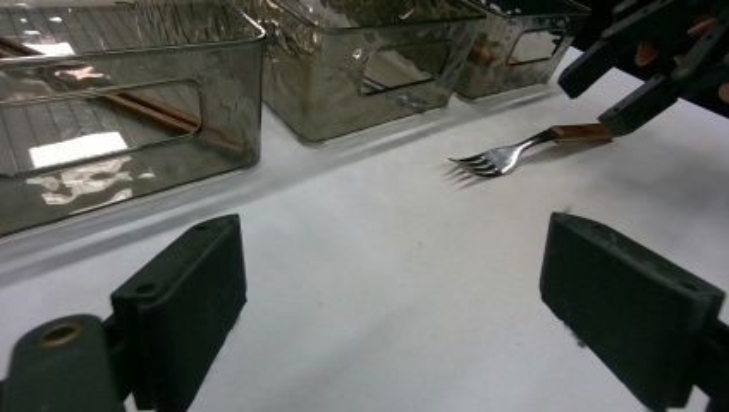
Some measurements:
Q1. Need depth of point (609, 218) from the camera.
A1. About 25.7 cm from the camera.

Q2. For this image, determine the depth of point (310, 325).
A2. I'd say 15.8 cm.

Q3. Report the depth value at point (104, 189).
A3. Point (104, 189) sits about 17.0 cm away.

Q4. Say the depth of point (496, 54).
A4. It's 31.3 cm away.

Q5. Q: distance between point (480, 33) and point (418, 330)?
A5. Around 24.8 cm, point to point.

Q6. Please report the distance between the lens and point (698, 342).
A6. Depth: 6.0 cm.

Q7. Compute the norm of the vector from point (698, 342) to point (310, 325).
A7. It comes to 12.8 cm.

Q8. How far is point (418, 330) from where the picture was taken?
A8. It's roughly 16.6 cm from the lens.

